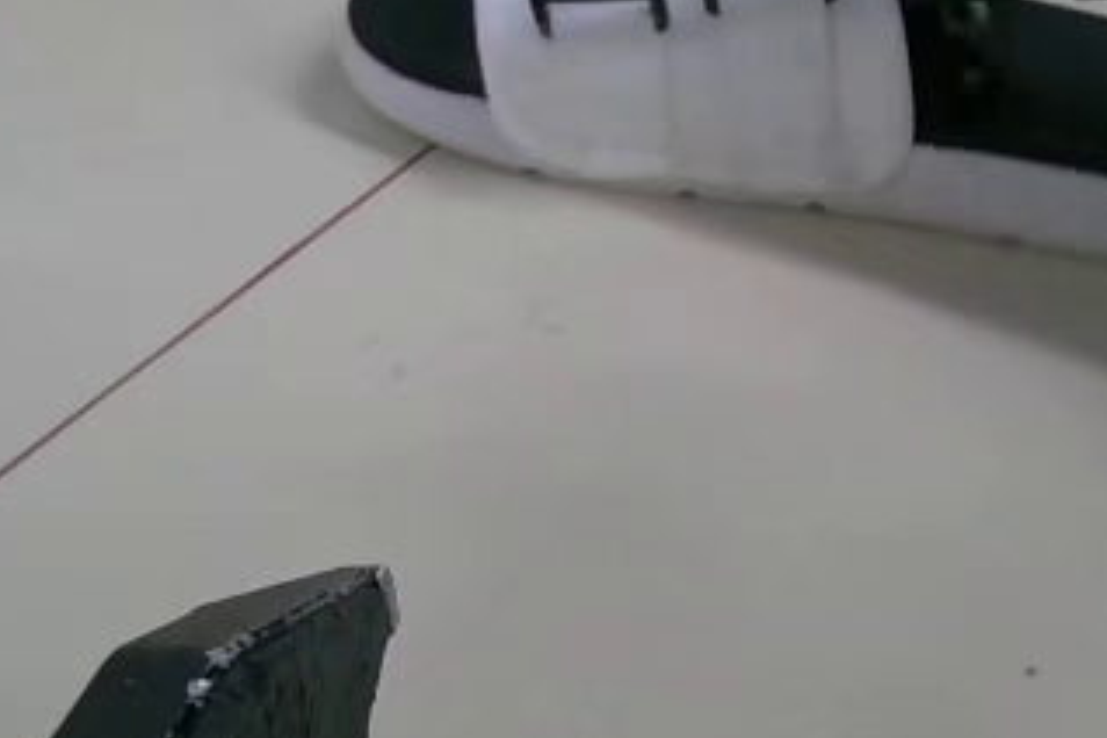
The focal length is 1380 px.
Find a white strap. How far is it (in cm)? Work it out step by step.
Location: (778, 92)
Opposite edges: (478, 20), (899, 20)
Size in the image = 899 - 478 = 421 px
Real size: about 10.0 cm
Distance = focal length * real size / size in the image = 1380 * 10.0 / 421 = 32.8 cm
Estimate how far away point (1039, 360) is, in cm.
30.5
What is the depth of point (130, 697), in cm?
7.1
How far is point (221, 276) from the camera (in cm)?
30.1
